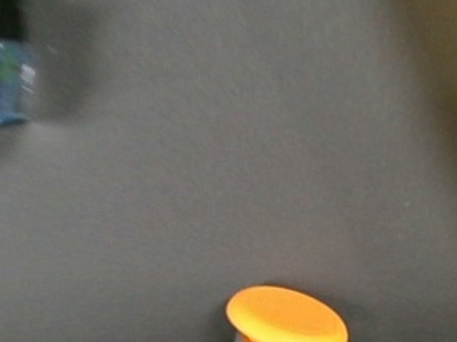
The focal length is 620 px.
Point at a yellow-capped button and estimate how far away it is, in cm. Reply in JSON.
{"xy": [288, 325], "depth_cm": 19.2}
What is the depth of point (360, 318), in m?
0.217
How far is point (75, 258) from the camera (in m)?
0.212
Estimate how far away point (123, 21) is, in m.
0.192
